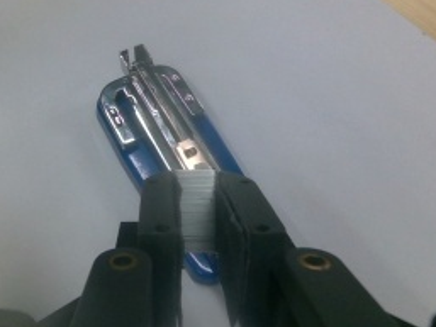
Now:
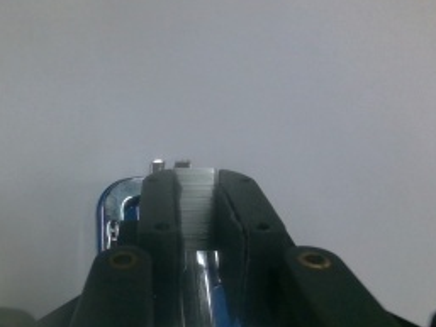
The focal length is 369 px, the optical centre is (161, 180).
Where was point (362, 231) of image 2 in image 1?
[277, 67]
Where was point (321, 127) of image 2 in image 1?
[226, 20]
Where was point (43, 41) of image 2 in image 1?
[16, 37]
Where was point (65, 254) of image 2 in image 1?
[89, 149]
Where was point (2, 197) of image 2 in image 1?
[32, 133]
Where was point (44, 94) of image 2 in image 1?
[32, 66]
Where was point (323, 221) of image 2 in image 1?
[250, 71]
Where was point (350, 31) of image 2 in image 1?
out of view
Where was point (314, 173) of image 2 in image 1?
[233, 47]
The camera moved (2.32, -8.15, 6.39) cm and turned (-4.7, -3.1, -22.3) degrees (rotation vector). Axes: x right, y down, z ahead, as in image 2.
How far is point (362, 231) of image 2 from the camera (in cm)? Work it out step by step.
Match in image 1: (277, 67)
Lens distortion: small
With the camera's turn undone = (277, 67) rotated by (4.7, 3.1, 22.3) degrees = (344, 90)
Shift in y = 90 - 231 = -141 px
Pixels from centre = 90 - 180 = -90 px
Depth = (focal length * move down - pixels from centre * move ahead) / shift = (369 * (-8.15) - (-90) * 6.39) / (-141) = (-3007.35 - (-575.1)) / (-141) = -2432.25 / (-141) = 17.2 cm
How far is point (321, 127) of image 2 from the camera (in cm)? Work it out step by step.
Match in image 1: (226, 20)
Lens distortion: small
With the camera's turn undone = (226, 20) rotated by (4.7, 3.1, 22.3) degrees = (314, 24)
Shift in y = 24 - 127 = -103 px
Pixels from centre = 24 - 180 = -156 px
Depth = (focal length * move down - pixels from centre * move ahead) / shift = (369 * (-8.15) - (-156) * 6.39) / (-103) = (-3007.35 - (-996.84)) / (-103) = -2010.51 / (-103) = 19.5 cm
